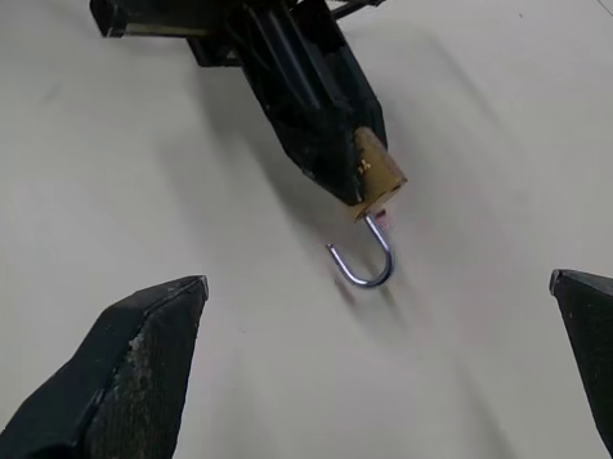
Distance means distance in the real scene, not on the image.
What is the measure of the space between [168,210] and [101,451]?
14.9 centimetres

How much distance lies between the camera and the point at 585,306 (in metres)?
0.089

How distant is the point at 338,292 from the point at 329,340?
0.75 inches

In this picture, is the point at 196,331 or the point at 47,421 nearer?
the point at 47,421

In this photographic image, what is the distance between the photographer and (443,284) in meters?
0.197

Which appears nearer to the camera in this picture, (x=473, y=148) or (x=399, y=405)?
(x=399, y=405)

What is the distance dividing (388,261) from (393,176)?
0.042 metres

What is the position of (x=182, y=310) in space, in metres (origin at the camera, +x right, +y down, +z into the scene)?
(-0.022, 0.014, 0.090)

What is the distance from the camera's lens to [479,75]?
265 millimetres

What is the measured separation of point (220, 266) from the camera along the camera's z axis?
192 millimetres

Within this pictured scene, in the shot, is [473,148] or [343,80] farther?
[473,148]

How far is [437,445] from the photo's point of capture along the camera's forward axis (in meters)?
0.166

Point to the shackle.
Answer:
(368, 260)

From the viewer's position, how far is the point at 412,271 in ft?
0.653

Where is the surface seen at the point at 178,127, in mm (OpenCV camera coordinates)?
(-55, -44, 223)

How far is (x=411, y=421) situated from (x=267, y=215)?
9.5cm

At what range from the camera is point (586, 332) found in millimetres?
88

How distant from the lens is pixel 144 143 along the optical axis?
0.217 meters
